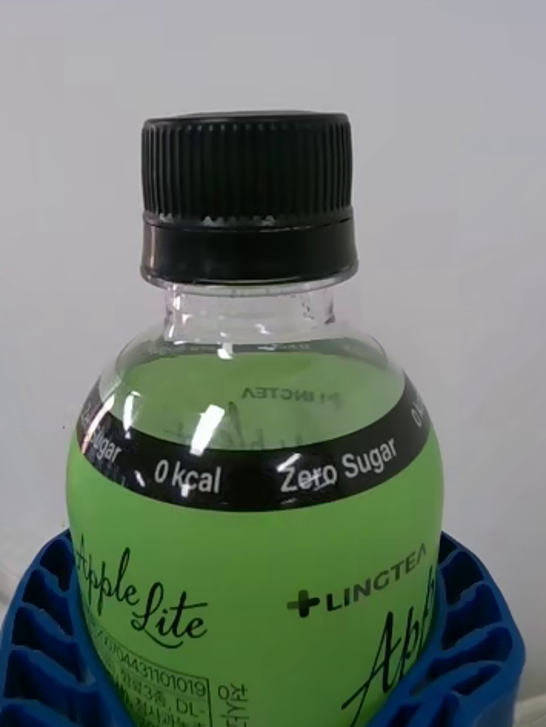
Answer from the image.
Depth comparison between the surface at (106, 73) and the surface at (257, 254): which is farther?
surface at (106, 73)
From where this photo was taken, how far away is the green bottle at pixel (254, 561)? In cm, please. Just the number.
11.8
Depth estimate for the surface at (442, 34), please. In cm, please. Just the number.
28.6
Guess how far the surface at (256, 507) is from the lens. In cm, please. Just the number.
11.7
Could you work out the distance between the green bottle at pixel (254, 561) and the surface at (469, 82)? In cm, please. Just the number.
26.2
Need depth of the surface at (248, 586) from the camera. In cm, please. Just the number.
11.9
